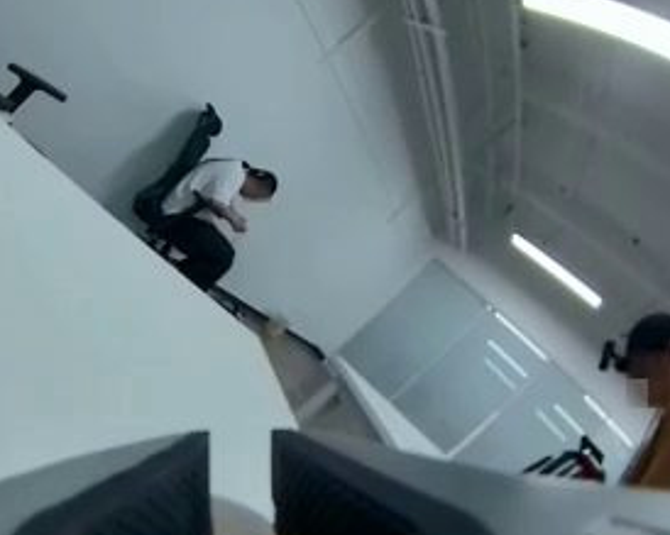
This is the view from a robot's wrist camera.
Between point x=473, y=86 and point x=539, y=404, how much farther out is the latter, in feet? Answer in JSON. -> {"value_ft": 2.9}
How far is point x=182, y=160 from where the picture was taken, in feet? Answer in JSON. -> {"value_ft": 6.4}
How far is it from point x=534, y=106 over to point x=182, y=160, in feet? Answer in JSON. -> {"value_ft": 11.3}
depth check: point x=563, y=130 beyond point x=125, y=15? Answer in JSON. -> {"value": true}
